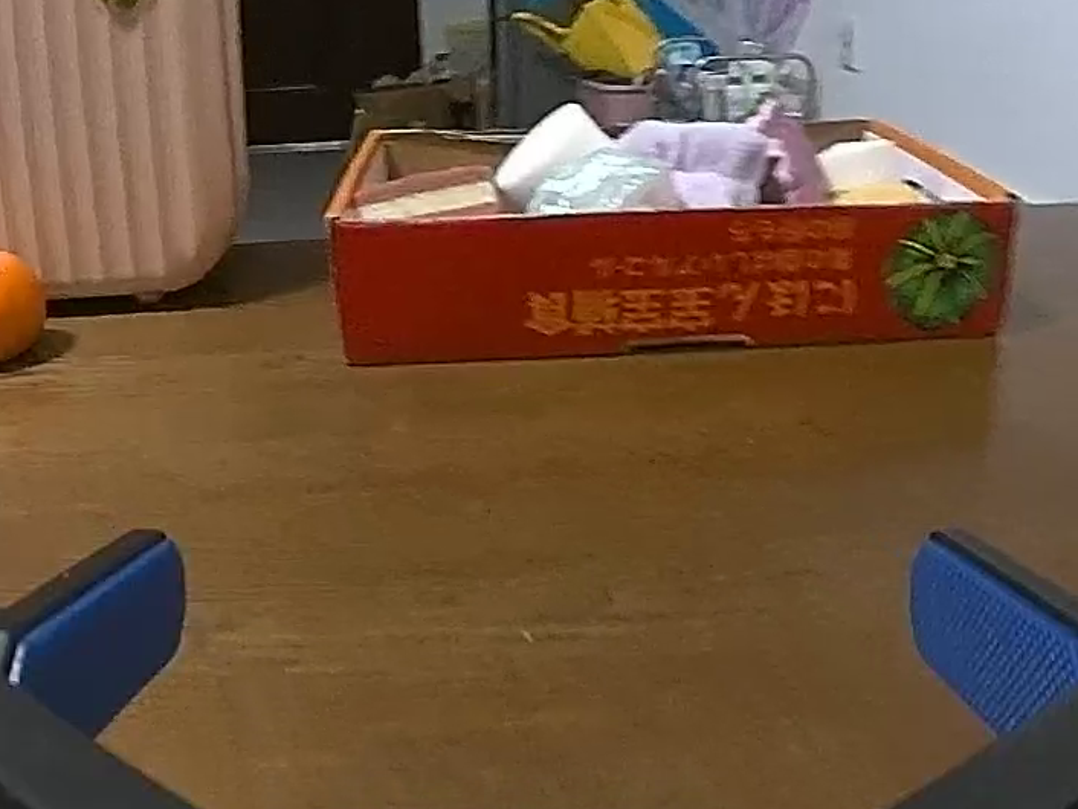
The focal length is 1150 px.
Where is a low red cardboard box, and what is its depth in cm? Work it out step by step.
Pixel: (467, 289)
Edges: (331, 249), (1013, 233)
Span in the image = √((1013 − 331)² + (249 − 233)²) = 682 px
Actual span ≈ 32.3 cm
Depth = focal length × actual span ÷ span in the image = 1150 × 32.3 ÷ 682 = 54.5 cm
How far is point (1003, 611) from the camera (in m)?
0.115
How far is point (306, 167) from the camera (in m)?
4.489
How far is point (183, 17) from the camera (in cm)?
56.4
